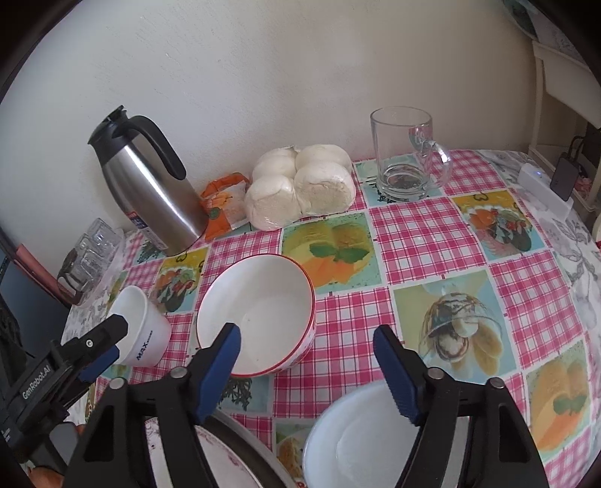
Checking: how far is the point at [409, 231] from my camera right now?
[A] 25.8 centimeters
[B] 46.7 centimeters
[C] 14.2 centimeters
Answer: A
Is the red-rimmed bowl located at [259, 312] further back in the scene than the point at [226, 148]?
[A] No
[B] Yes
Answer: A
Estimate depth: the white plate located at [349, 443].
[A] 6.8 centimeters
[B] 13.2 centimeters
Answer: B
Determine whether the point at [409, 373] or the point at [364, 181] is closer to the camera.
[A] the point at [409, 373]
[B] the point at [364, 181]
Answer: A
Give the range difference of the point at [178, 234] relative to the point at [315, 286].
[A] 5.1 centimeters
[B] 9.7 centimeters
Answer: B
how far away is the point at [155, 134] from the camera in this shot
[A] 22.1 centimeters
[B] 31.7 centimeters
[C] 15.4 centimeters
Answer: A
